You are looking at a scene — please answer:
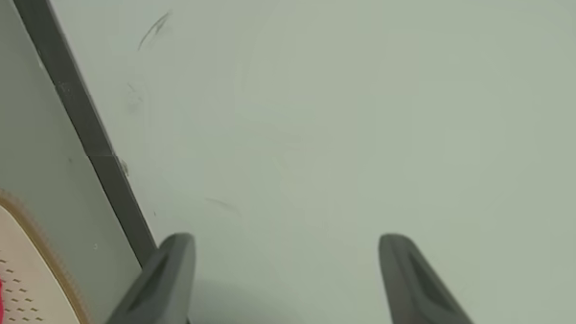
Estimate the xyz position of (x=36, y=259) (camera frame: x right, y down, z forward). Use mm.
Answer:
(-226, 88, 418)

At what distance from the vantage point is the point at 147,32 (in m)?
0.584

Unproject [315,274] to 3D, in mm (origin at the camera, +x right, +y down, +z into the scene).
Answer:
(44, 184, 757)

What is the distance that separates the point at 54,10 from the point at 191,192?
11.94 inches

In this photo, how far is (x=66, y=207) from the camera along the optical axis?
67.0cm

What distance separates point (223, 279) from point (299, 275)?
13.8 cm

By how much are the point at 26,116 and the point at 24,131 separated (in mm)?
21

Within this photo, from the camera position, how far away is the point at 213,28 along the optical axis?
0.566 metres

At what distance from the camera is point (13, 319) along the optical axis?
0.458 m

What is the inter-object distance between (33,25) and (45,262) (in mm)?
339

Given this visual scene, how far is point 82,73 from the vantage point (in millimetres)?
630

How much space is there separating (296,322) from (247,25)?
524mm

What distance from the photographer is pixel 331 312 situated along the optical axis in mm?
795

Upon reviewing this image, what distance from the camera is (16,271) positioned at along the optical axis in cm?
42.8

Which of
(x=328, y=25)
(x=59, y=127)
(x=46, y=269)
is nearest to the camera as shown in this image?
(x=46, y=269)

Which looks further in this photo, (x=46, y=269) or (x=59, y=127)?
(x=59, y=127)

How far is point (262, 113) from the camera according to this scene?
2.030 ft

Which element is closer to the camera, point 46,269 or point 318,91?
point 46,269

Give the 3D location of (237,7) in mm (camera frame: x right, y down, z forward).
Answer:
(-59, -178, 547)

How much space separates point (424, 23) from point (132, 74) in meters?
0.368

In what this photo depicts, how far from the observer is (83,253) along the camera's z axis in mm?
693

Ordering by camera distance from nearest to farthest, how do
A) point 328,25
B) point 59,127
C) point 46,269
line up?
point 46,269, point 328,25, point 59,127
